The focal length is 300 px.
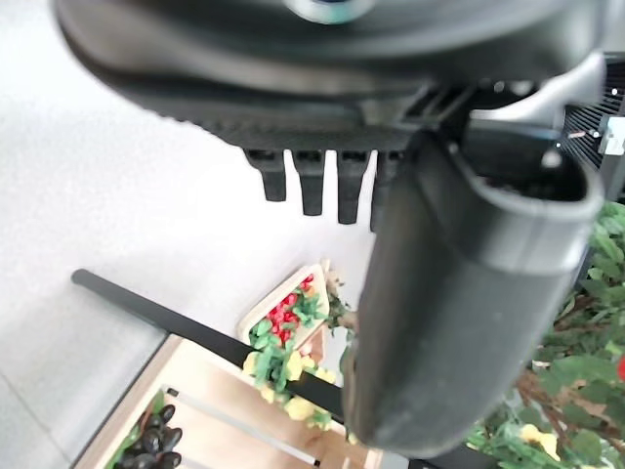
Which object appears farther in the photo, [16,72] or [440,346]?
[16,72]

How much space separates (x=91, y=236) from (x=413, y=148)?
74.3 cm

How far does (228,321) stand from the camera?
3.212 ft

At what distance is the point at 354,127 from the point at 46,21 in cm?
72.8

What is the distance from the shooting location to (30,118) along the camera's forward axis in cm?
49.3

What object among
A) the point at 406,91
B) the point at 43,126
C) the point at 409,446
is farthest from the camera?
the point at 43,126

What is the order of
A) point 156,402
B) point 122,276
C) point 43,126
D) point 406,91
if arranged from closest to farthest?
1. point 406,91
2. point 156,402
3. point 43,126
4. point 122,276

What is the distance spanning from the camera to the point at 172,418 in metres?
0.410

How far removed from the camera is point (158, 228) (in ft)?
2.372

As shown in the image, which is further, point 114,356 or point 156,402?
point 114,356

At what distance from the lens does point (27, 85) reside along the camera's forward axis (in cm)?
48.1

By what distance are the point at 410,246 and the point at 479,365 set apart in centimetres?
2.8

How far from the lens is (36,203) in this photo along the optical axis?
0.521 m

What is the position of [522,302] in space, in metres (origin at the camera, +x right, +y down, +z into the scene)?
(0.034, 0.010, 0.052)

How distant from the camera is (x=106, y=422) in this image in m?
0.346

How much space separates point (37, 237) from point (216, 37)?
707mm

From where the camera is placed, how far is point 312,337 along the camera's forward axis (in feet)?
4.260

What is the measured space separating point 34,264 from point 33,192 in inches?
5.11

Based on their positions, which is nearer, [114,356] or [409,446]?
[409,446]

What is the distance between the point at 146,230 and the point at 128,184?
111 mm

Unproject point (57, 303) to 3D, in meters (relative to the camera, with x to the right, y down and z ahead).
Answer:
(-0.534, 0.116, 0.574)

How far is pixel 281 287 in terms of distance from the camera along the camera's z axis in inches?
45.94

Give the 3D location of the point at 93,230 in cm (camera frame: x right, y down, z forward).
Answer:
(-48.7, -3.0, 60.6)
